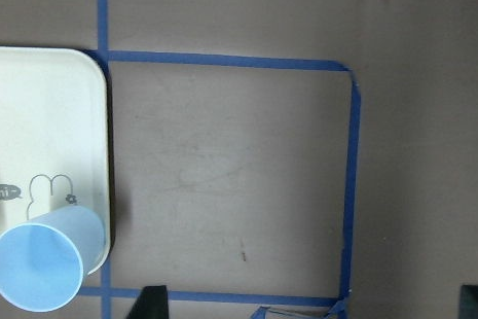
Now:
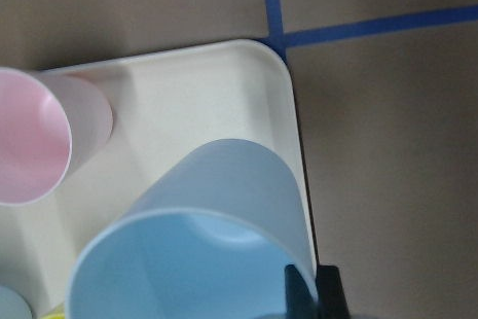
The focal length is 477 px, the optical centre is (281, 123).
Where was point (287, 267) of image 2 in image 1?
on the gripper
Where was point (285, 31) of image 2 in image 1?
[109, 48]
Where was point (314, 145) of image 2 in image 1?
[118, 135]
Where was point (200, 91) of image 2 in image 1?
[39, 80]
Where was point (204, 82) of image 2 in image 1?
[43, 74]
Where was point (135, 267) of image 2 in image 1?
out of view
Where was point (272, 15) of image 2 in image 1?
[101, 35]
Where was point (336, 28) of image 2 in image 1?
[146, 53]
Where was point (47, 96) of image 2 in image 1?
out of view
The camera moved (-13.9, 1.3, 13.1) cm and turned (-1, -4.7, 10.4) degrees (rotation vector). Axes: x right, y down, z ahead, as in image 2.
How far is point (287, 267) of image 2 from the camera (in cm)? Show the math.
Same point in image 1: it moves with the camera, so can't triangulate
Depth by eye ≈ 15.7 cm
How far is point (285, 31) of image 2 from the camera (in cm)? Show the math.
Same point in image 1: (109, 48)
Lens distortion: small
Corrected for the turn = (109, 48) rotated by (1, 4.7, -10.4) degrees = (140, 70)
Parallax in x = 140 − 285 = -145 px
Pixels from centre = 140 − 281 = -141 px
Depth = (focal length × move right − pixels from centre × move ahead) ÷ parallax = (477 × (-13.9) − (-141) × 13.1) ÷ (-145) = (-6630.3 − (-1847.1)) ÷ (-145) = -4783.2 ÷ (-145) = 33.0 cm
